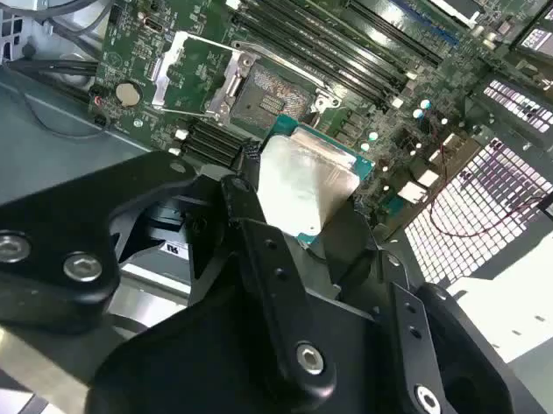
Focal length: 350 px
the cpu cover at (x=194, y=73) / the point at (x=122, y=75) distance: 2.4 inches
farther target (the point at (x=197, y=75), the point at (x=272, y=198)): the point at (x=197, y=75)
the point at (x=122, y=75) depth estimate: 11.5 inches
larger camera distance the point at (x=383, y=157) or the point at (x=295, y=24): the point at (x=383, y=157)
